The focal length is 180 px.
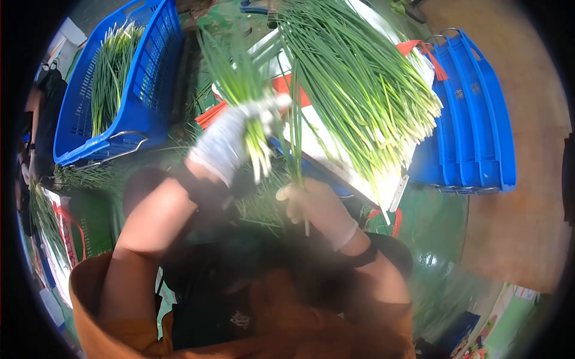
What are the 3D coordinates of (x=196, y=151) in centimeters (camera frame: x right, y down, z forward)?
(-11.8, -3.3, 18.9)

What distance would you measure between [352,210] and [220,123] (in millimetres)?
636

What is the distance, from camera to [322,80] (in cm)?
34.6

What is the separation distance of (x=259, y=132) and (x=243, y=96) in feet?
0.21

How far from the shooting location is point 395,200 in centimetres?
34.2

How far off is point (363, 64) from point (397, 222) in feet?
2.42

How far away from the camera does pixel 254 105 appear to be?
0.712 feet

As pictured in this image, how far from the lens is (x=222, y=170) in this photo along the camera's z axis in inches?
8.13

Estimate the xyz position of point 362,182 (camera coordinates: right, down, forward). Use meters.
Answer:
(0.128, 0.003, 0.350)

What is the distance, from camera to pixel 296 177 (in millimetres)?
278

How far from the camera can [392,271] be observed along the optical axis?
248mm

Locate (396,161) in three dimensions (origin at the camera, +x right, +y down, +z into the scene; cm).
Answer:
(22.0, -4.2, 36.8)

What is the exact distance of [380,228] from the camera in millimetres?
769

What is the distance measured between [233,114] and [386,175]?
0.33 meters

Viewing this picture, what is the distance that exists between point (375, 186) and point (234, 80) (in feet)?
1.07

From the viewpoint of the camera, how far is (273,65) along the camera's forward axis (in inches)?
13.93

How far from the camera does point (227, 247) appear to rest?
0.32 metres
